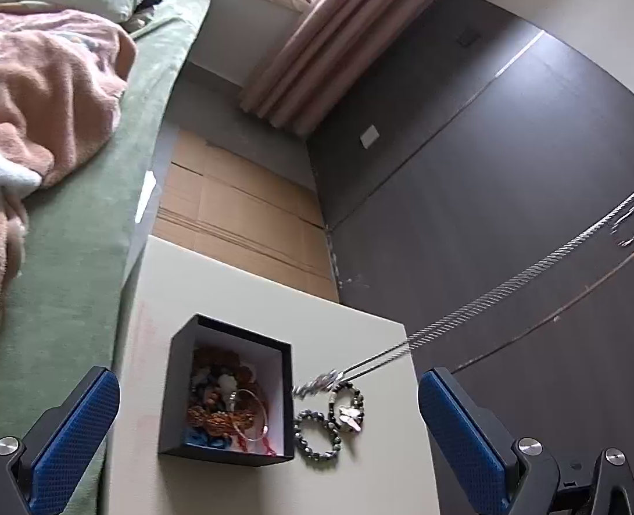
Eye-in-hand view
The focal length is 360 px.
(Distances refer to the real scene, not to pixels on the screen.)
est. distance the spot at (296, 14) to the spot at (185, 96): 0.6 meters
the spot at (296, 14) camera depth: 1.3 meters
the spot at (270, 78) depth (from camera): 1.4 meters
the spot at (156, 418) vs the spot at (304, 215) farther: The spot at (304, 215)
